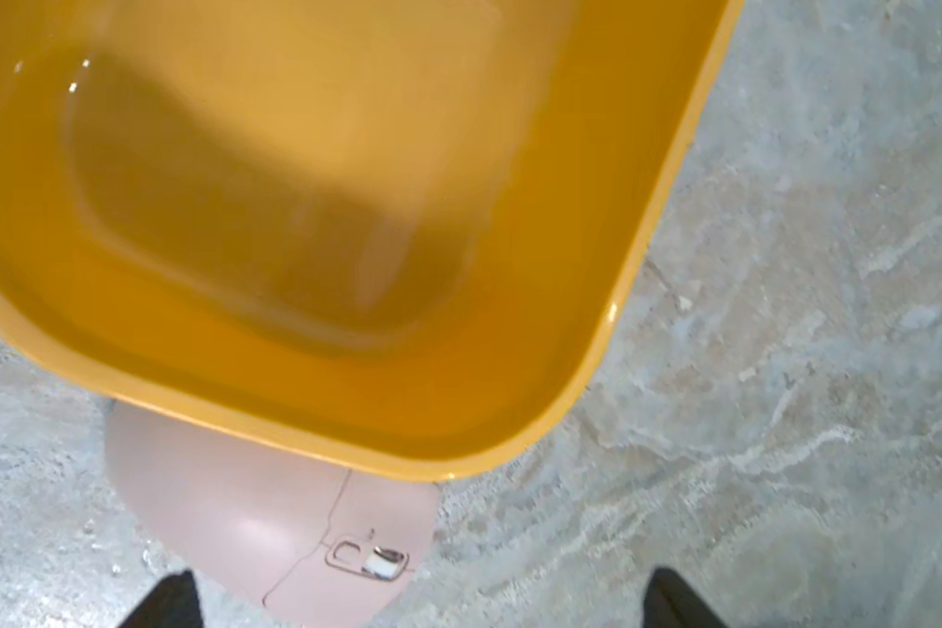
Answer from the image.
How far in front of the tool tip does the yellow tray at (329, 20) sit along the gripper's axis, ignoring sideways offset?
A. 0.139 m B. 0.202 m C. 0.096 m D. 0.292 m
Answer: A
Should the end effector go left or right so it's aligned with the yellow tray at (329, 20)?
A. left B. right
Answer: A
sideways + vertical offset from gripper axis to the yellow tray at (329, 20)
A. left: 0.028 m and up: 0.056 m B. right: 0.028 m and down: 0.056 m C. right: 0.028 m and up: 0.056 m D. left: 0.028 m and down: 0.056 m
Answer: A
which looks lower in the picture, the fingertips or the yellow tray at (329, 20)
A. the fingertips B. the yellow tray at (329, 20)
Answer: A
